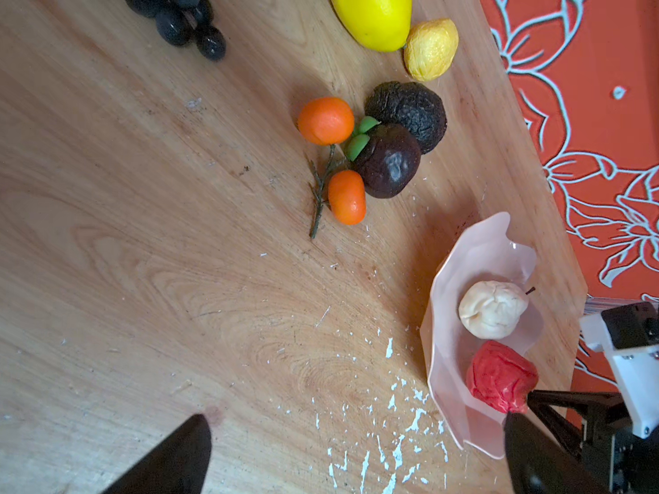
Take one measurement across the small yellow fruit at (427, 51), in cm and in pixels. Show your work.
Actual span ≈ 5.6 cm
Edges: (403, 56), (458, 45)
Span in the image = √((458 − 403)² + (56 − 45)²) = 56 px
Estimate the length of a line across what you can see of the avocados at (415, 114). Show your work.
Actual span ≈ 7.7 cm
Edges: (375, 87), (444, 134)
Span in the image = √((444 − 375)² + (134 − 87)²) = 83 px
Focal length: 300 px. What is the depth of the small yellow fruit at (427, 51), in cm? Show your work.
Depth = focal length × actual span ÷ span in the image = 300 × 5.6 ÷ 56 = 30.0 cm
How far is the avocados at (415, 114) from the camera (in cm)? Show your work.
Depth = focal length × actual span ÷ span in the image = 300 × 7.7 ÷ 83 = 27.8 cm
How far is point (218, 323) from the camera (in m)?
0.209
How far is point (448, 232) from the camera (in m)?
0.388
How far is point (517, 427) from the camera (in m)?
0.088
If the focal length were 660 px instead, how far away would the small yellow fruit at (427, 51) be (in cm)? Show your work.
Depth = focal length × actual span ÷ span in the image = 660 × 5.6 ÷ 56 = 66.0 cm
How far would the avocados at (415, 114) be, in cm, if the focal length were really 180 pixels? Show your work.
Depth = focal length × actual span ÷ span in the image = 180 × 7.7 ÷ 83 = 16.7 cm
